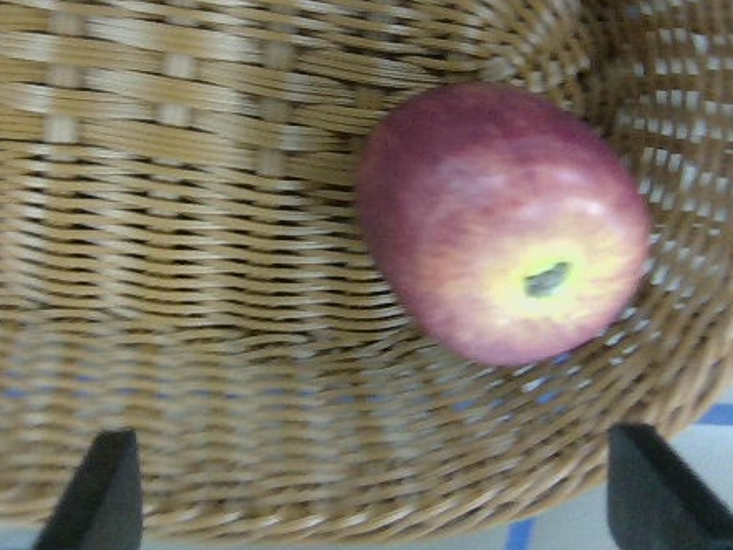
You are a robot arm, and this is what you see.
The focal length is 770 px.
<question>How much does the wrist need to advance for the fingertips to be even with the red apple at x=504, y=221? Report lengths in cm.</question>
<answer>Close to 4.5 cm.</answer>
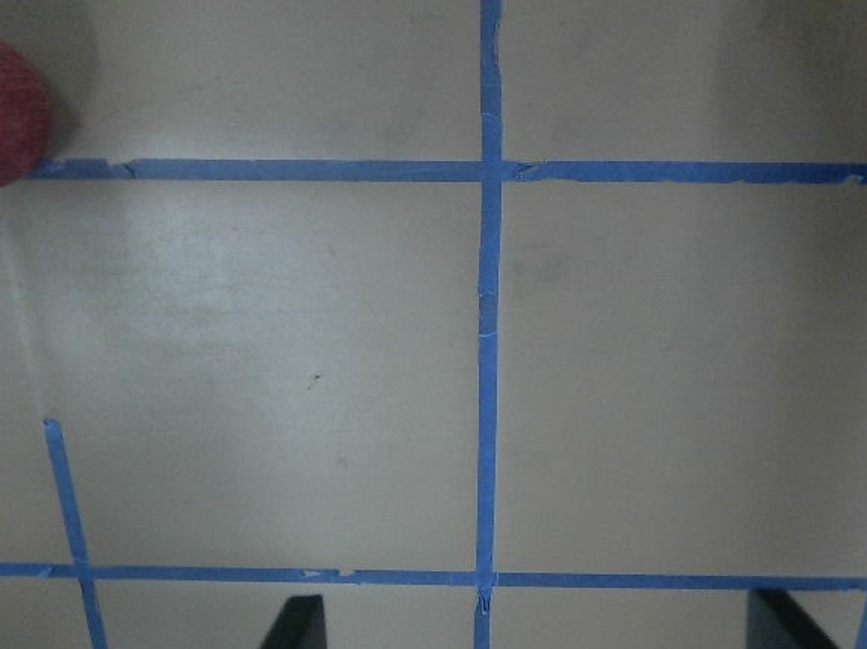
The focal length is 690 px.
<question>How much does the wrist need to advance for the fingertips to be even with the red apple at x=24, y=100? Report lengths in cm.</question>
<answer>Close to 16.7 cm.</answer>
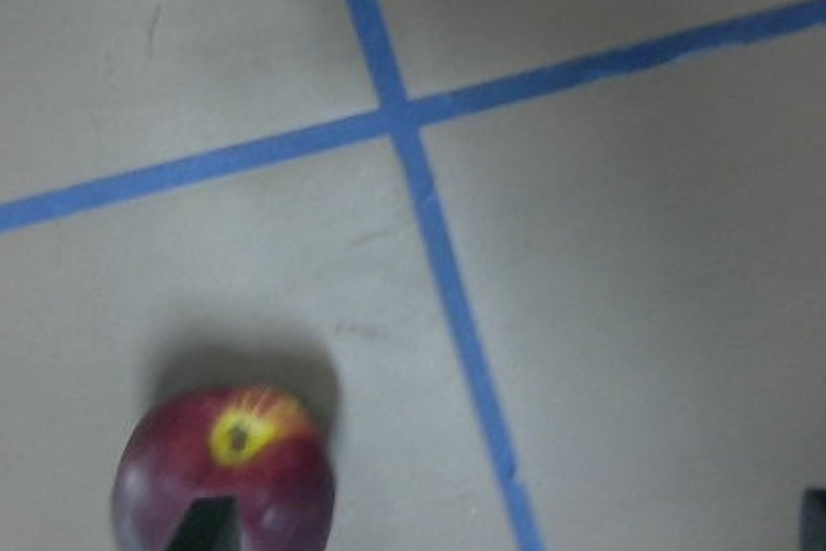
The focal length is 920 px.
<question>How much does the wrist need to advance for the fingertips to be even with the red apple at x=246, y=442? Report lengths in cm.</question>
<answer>Close to 14.2 cm.</answer>
